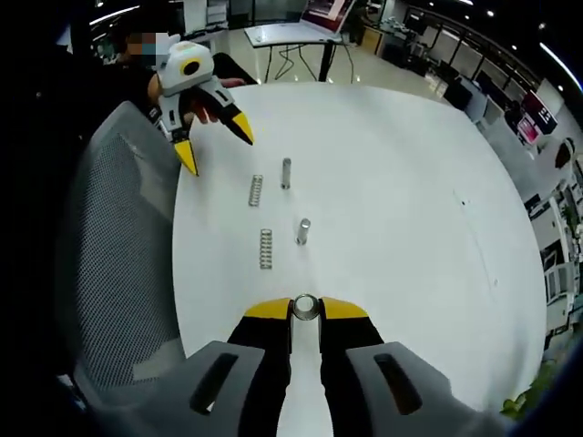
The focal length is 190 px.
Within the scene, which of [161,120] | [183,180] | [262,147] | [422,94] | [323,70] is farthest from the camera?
[422,94]

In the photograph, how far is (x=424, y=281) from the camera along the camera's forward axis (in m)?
0.245

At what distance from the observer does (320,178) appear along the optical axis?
0.318 metres

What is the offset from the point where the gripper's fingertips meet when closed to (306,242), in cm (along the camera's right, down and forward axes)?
(0.8, -2.7, 13.9)

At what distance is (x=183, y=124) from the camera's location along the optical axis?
0.198 m

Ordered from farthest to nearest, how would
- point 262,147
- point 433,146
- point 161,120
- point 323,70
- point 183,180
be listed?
point 323,70
point 433,146
point 262,147
point 183,180
point 161,120

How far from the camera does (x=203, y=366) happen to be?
1.66 inches

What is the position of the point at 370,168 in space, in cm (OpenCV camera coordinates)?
(13.7, -9.1, 34.0)

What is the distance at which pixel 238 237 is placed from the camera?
0.261 metres

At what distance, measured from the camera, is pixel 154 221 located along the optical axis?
0.835 ft

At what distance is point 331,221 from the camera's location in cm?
28.2

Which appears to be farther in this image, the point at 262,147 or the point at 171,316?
the point at 262,147

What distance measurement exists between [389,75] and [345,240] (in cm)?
360.3

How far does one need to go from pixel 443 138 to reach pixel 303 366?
0.661m

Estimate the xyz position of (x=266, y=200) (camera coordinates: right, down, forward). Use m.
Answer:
(-0.048, -0.025, 0.291)

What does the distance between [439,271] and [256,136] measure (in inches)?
16.77

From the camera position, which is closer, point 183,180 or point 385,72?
point 183,180

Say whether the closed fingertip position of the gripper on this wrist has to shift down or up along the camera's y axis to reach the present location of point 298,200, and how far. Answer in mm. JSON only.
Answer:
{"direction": "up", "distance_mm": 87}

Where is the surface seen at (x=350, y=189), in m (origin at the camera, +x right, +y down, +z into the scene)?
(0.087, -0.045, 0.313)

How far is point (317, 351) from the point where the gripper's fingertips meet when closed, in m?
0.129

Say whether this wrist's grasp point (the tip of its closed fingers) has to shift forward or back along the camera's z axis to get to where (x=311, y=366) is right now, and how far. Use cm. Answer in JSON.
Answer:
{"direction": "forward", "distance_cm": 6.1}

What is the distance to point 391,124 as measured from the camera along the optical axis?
42.2 centimetres

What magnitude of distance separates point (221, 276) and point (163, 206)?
0.576 feet

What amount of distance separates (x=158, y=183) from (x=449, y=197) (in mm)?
593

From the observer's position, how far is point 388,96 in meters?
0.504

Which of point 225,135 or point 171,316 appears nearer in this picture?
point 171,316

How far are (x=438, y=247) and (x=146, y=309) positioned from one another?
470 mm
